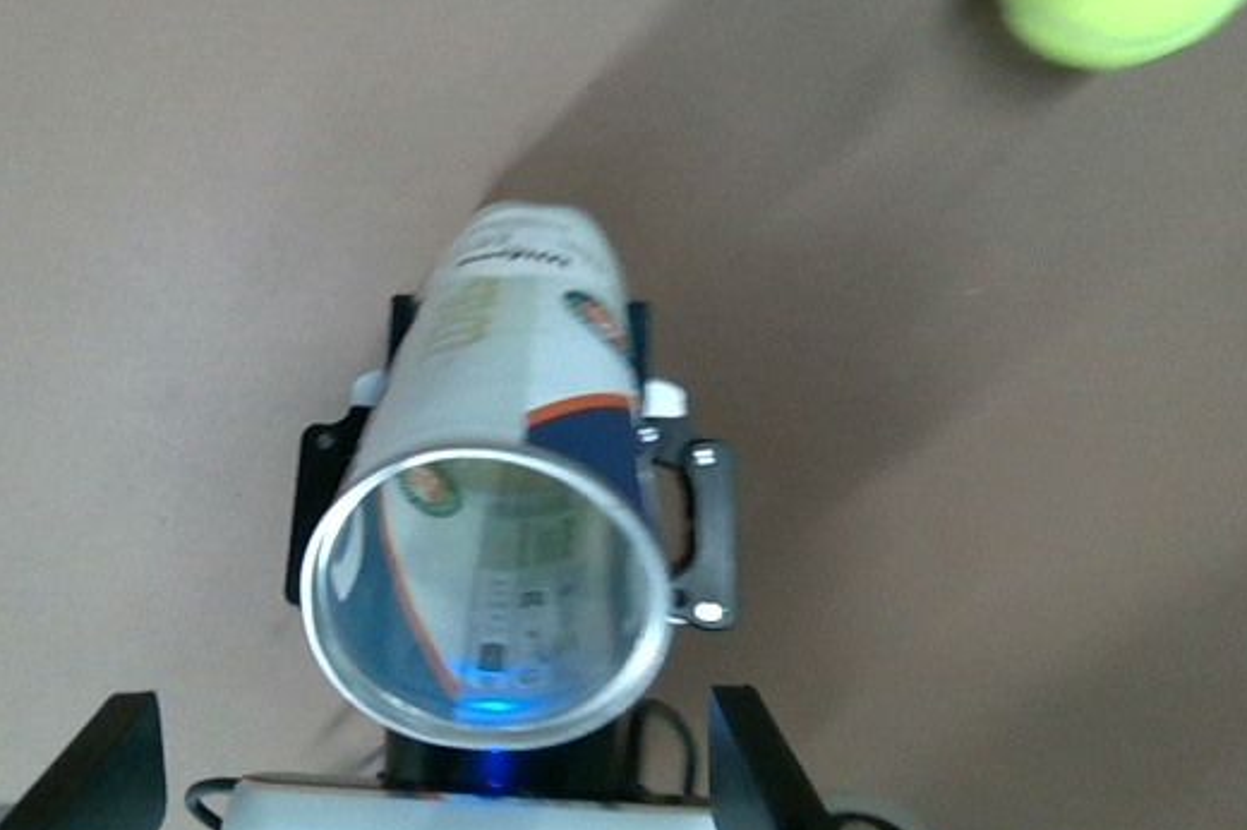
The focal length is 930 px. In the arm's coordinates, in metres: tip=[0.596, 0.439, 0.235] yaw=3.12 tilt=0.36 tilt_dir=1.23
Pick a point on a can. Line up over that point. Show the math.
Can: at (483, 579)
Where the gripper would land: (530, 256)
Error right in the picture ≈ 0.000 m
Error up in the picture ≈ -0.023 m
Picture right, in the arm's axes = (cos(yaw), sin(yaw)) = (cos(3.12), sin(3.12)) = (-1.000, 0.022)
Picture up, in the arm's axes = (-sin(yaw), cos(yaw)) = (-0.022, -1.000)
Move = error right × picture right + error up × picture up = 0.000 × (-1.000, 0.022) + (-0.023) × (-0.022, -1.000) = (0.001, 0.023) m
Target = tip + move = (0.596, 0.439) + (0.001, 0.023) = (0.597, 0.462) m
Distance to move = √(0.001² + 0.023²) = 0.023 m
Lined up before the move (within 0.02 m)? 0.023 ≥ 0.02, so no
